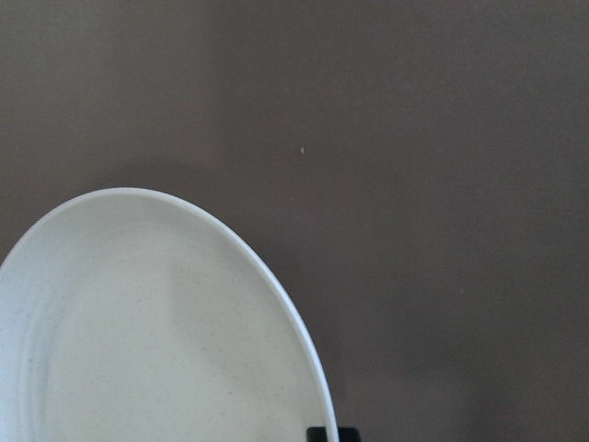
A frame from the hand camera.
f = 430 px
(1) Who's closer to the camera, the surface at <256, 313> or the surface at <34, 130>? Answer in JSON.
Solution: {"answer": "surface at <256, 313>"}
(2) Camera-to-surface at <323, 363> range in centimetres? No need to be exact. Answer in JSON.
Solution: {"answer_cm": 19}
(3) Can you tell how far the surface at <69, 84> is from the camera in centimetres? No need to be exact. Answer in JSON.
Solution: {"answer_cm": 23}
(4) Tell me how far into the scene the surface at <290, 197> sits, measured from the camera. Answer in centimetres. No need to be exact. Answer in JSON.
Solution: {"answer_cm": 19}
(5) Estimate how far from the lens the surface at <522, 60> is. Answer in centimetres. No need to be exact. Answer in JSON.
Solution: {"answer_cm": 16}
